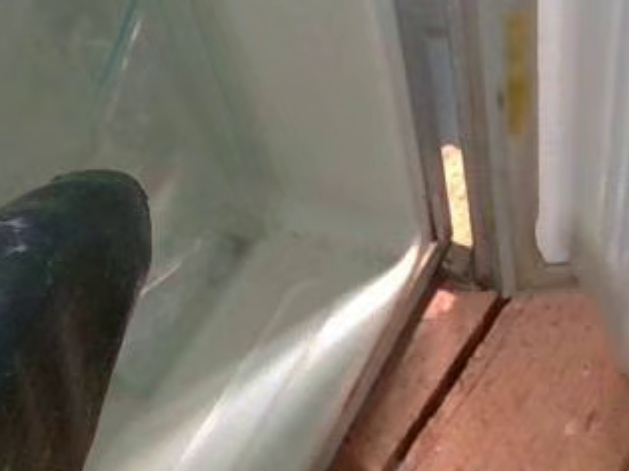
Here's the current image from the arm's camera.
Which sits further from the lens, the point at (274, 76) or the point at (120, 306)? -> The point at (274, 76)
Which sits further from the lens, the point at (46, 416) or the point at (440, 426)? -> The point at (440, 426)
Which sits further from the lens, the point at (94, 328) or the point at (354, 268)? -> The point at (354, 268)
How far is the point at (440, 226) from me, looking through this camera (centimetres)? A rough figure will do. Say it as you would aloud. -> Forty-one centimetres
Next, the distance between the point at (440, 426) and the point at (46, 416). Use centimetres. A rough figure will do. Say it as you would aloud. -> Thirty-seven centimetres
